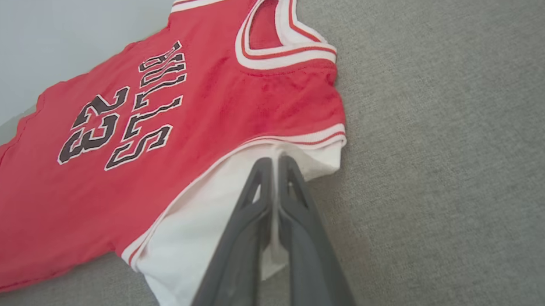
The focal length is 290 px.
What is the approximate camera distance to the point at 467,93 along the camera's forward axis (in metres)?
0.164

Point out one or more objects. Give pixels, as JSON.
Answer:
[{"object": "sleeve", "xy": [203, 228]}]

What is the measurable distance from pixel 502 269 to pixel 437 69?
122 mm

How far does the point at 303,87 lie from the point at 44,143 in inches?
13.23

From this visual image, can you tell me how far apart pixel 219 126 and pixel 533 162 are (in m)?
0.201

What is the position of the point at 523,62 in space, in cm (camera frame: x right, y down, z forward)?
(14.8, -5.4, 15.7)

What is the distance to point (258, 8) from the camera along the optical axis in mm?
291

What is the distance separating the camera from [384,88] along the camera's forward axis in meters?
0.188

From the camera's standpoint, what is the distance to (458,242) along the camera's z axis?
0.134 meters

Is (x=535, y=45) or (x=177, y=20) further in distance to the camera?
(x=177, y=20)

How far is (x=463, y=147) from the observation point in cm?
15.2

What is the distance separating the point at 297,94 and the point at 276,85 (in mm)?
24

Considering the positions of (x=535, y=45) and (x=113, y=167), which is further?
(x=113, y=167)

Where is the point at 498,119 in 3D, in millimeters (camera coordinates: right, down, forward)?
(126, -19, 150)

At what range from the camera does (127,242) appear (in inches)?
8.00

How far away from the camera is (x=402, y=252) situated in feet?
0.466

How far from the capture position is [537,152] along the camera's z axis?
0.135m

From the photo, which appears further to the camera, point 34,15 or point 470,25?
point 34,15
